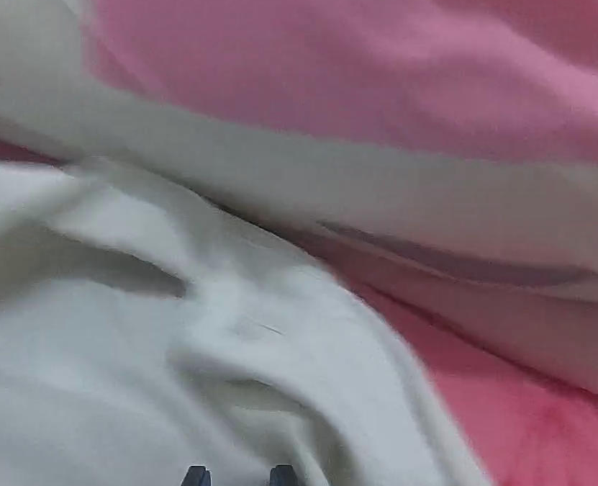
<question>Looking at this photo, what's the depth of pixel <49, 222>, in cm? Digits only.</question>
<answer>17.1</answer>
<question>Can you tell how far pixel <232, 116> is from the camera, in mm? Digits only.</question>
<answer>178</answer>
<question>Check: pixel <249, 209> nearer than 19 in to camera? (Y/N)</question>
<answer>Y</answer>
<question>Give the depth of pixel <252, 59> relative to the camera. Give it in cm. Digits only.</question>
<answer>16.0</answer>
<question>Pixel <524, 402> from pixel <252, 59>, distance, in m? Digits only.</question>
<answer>0.179</answer>
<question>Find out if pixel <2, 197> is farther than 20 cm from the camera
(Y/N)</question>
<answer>N</answer>
